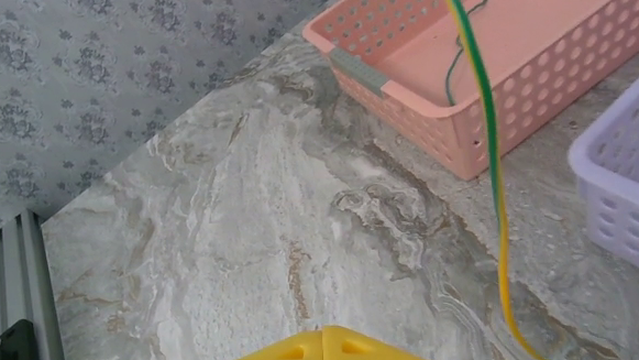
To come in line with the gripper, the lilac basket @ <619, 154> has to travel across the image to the left.
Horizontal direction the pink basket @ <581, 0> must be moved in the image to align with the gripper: left.
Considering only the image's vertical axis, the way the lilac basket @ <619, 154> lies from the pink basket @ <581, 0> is down.
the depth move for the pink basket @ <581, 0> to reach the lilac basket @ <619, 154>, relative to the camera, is closer
